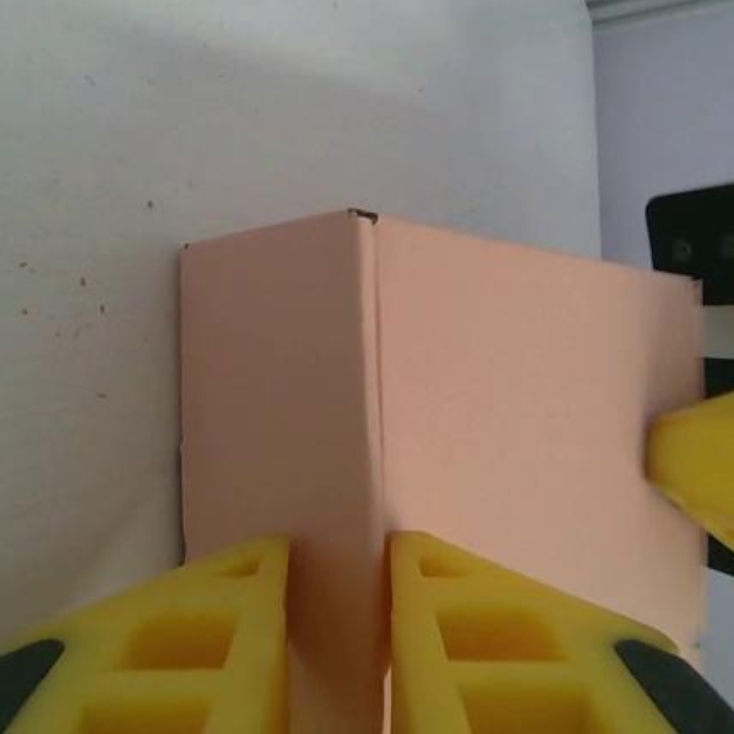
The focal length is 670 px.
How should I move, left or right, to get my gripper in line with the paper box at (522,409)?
right
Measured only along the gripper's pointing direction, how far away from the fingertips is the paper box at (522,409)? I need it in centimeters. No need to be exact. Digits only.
3
